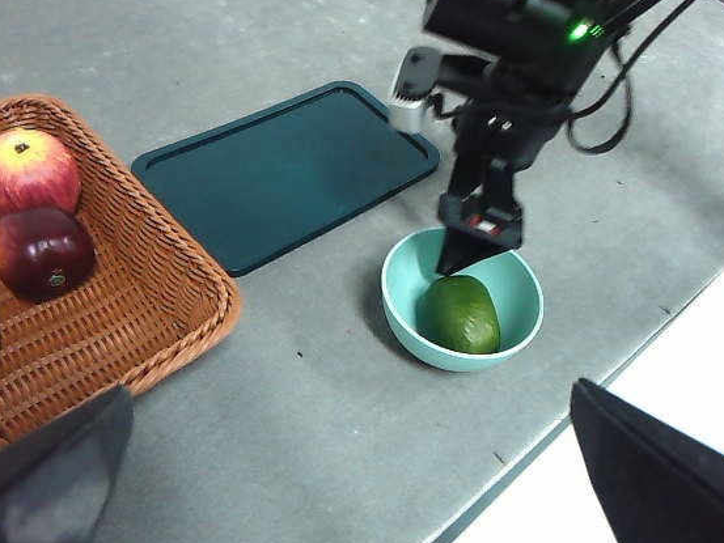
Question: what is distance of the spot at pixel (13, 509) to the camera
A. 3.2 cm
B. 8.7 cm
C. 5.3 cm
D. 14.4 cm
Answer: B

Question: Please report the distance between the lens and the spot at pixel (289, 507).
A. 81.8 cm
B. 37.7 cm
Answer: B

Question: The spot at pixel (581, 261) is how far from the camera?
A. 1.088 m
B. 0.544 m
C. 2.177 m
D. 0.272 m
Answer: B

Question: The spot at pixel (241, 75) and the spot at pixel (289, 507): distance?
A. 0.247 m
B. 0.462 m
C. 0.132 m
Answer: B

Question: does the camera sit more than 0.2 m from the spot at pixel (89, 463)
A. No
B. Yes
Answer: A

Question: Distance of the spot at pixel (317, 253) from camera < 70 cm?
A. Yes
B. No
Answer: A

